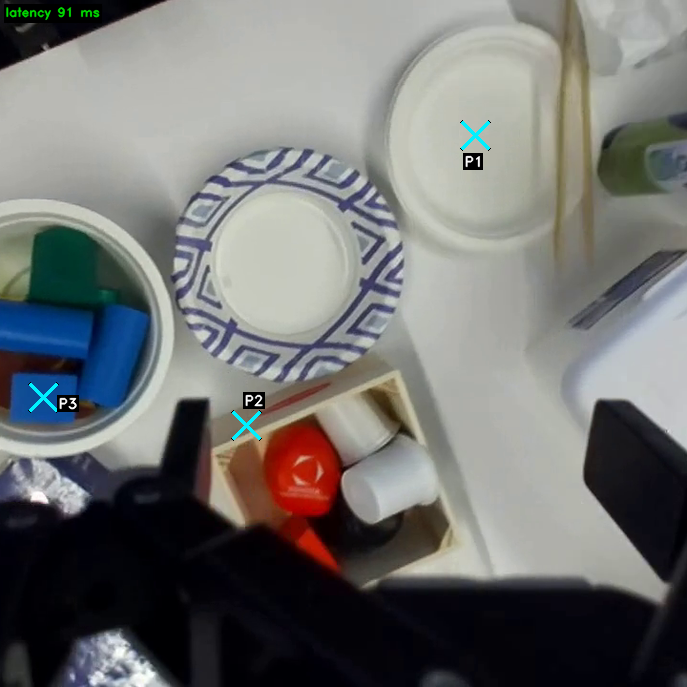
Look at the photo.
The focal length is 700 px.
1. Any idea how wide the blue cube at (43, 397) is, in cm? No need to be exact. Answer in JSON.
{"answer_cm": 4}
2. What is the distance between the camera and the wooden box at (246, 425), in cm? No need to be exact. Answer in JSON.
{"answer_cm": 46}
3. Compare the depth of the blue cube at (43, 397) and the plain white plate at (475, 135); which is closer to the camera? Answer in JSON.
{"answer": "blue cube"}
